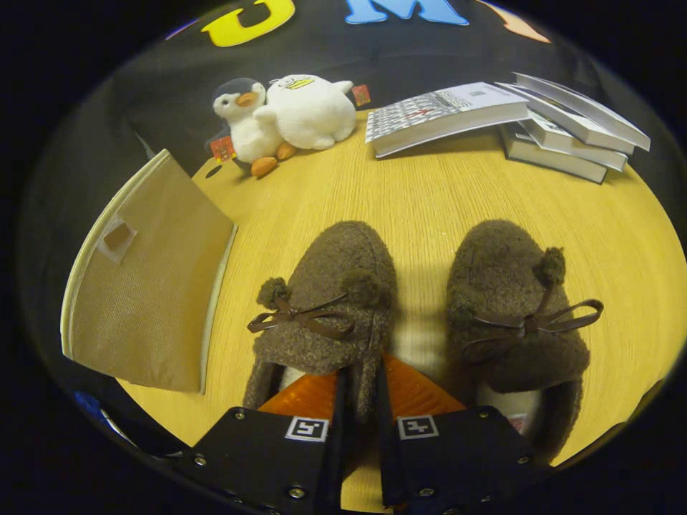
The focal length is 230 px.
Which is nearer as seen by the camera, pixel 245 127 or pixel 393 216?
pixel 393 216

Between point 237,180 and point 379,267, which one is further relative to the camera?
point 237,180

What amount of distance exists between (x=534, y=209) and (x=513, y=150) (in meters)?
0.118

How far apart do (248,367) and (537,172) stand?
43.1 cm

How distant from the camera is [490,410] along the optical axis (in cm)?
5.4

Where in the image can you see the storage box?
(149, 286)

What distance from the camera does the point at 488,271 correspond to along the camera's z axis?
4.66 inches

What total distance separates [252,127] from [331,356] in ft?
1.371

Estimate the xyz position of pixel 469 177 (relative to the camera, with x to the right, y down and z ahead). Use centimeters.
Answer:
(14.9, -11.4, 23.8)

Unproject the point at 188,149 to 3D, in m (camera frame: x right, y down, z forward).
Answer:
(-0.594, -0.473, 0.650)

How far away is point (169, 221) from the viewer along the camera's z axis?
20.2 centimetres

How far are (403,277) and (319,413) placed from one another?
0.153 meters

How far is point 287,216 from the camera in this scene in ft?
1.019

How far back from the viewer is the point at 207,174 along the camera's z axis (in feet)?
1.943

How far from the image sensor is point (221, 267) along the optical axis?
0.936ft

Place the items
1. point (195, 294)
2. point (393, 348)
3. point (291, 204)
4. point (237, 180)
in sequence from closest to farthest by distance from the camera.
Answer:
point (393, 348), point (195, 294), point (291, 204), point (237, 180)

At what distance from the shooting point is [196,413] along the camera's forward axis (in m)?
0.185

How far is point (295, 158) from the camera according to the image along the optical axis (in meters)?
0.405
